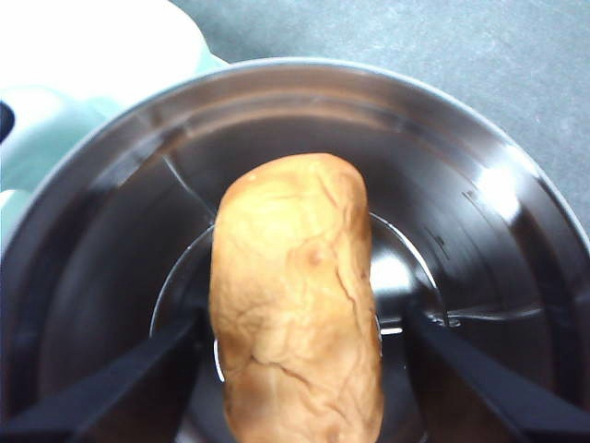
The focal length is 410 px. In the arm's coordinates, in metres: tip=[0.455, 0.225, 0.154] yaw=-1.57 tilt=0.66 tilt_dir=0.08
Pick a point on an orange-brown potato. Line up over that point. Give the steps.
Orange-brown potato: pixel (295, 295)
Going straight down, the gripper lands at: (305, 320)
Gap right in the image ≈ -0.002 m
Gap up in the image ≈ 0.004 m
Image right, in the arm's axes = (cos(yaw), sin(yaw)) = (cos(-1.57), sin(-1.57)) = (0.001, -1.000)
Image up, in the arm's axes = (-sin(yaw), cos(yaw)) = (1.000, 0.001)
Move = gap right × image right + gap up × image up = -0.002 × (0.001, -1.000) + 0.004 × (1.000, 0.001) = (0.004, 0.002) m
Goal = tip + move = (0.455, 0.225) + (0.004, 0.002) = (0.459, 0.227) m
Length of the move = √(0.004² + 0.002²) = 0.004 m
Lined up before the move (within 0.02 m)? 0.004 < 0.02, so yes
